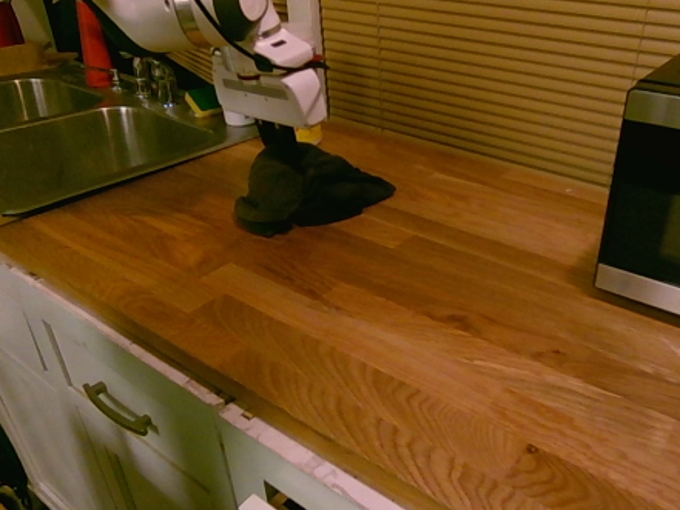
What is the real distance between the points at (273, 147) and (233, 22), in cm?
24.3
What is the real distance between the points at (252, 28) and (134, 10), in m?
0.124
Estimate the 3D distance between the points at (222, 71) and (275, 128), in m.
0.107
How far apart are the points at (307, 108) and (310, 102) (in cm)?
0.9
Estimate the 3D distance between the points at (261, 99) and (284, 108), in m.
0.047
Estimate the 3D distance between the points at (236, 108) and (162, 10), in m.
0.229
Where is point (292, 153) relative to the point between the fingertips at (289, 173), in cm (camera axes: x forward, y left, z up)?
-3.0, -1.1, 2.5
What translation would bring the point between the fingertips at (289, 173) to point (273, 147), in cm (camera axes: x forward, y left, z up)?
-2.9, 1.7, 3.4
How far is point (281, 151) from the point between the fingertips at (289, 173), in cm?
4.8
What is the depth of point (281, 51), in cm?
76.3
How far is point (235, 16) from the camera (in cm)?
66.8
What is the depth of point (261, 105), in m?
0.839
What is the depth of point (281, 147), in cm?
87.6
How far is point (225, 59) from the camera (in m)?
0.789
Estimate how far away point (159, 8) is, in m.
0.661
